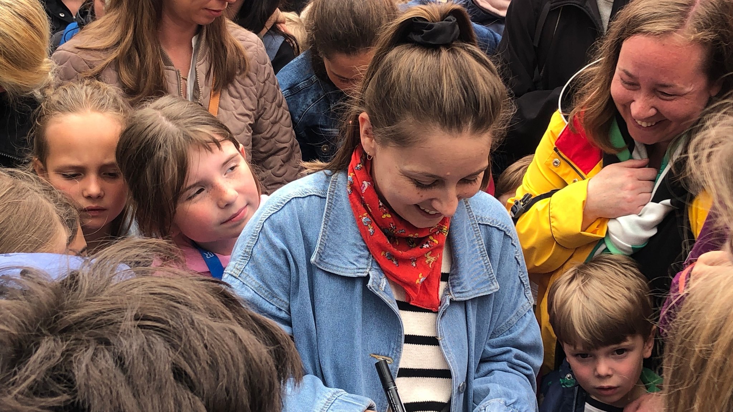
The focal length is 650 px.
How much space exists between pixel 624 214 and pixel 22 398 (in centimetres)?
189

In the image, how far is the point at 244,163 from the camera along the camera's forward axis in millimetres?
2139

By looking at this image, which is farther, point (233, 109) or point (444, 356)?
point (233, 109)

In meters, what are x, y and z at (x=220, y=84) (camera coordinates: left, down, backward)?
(0.61, -0.50, -2.71)

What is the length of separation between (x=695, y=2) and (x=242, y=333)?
71.0 inches

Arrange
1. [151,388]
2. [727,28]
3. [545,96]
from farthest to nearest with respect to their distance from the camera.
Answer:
[545,96], [727,28], [151,388]

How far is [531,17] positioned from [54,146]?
6.52 ft

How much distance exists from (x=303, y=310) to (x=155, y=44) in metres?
1.50

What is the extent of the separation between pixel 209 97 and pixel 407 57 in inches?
52.8

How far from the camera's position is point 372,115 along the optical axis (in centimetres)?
163

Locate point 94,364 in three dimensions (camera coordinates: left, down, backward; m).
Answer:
(0.33, 0.19, -0.79)

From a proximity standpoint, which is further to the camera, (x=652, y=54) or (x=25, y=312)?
(x=652, y=54)

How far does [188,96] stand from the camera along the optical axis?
8.70 ft

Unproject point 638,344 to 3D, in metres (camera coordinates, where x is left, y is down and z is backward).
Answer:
(-0.93, 0.48, -2.25)

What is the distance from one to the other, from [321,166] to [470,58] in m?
0.49

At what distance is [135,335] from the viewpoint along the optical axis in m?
0.83

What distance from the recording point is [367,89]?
5.50ft

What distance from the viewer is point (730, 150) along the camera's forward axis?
124cm

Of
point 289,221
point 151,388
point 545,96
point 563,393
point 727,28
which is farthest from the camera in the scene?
point 545,96

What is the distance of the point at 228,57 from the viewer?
8.96 feet

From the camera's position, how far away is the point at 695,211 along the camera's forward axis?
2021mm

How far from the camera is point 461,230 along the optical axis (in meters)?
1.73

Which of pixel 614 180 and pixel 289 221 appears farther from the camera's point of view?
pixel 614 180
